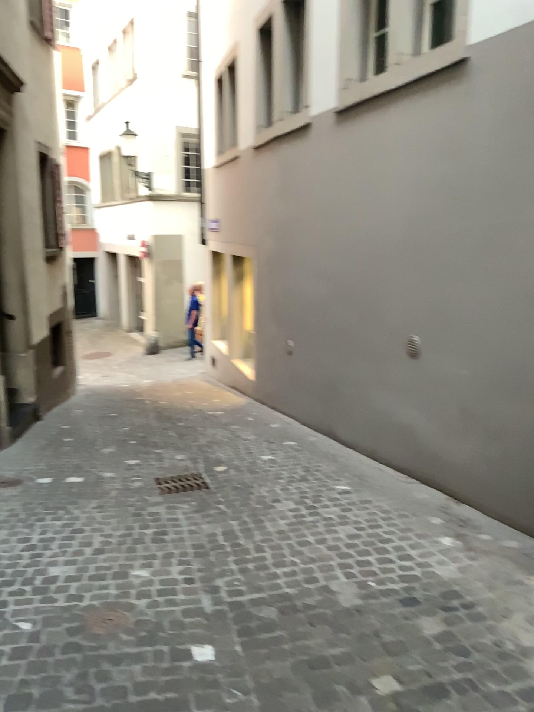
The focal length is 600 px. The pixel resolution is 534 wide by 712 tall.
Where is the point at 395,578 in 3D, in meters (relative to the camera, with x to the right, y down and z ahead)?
(0.62, 1.10, 2.85)

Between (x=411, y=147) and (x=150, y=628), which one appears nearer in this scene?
(x=150, y=628)

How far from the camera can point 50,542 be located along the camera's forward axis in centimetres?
334

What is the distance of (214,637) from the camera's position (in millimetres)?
2418

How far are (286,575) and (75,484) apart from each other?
2.10m

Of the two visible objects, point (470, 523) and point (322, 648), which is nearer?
point (322, 648)

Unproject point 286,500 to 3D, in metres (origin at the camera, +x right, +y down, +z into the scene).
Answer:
(0.14, 1.02, 3.99)

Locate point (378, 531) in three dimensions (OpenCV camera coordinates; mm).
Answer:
(644, 1048, 3412)

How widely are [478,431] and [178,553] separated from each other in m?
1.92

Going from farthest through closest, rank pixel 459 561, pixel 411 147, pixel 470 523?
1. pixel 411 147
2. pixel 470 523
3. pixel 459 561

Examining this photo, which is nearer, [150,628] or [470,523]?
[150,628]

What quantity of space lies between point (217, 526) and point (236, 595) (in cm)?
85

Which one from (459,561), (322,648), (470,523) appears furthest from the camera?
(470,523)

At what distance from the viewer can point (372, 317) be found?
4.80 m

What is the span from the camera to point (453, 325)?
3.82 m

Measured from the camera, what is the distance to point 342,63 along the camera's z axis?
497cm

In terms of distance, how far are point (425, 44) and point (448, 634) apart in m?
3.52

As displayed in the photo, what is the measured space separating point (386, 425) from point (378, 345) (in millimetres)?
641

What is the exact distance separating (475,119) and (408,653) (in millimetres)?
2864

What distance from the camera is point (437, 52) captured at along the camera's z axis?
12.4 ft

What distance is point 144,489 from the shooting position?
4289mm

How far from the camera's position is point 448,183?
377 centimetres

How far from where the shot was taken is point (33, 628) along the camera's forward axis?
2451 millimetres
